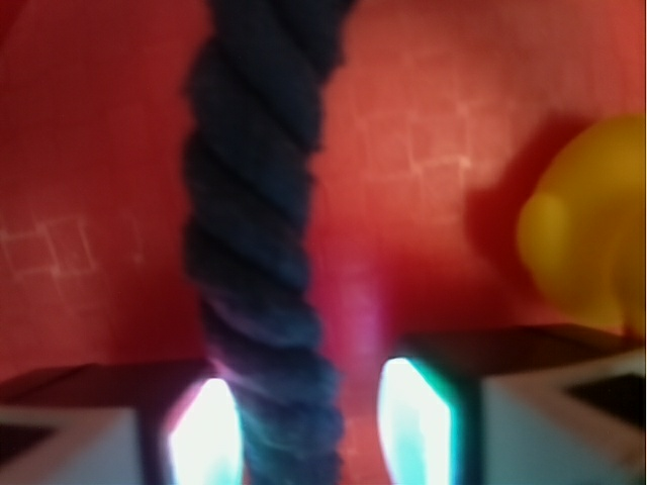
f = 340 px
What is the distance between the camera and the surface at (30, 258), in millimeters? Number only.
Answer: 64
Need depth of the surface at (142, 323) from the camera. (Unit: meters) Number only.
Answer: 0.068
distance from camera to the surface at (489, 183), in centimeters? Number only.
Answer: 6.0
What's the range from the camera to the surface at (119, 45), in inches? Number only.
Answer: 2.1
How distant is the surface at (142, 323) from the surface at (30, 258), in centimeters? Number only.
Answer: 2.6
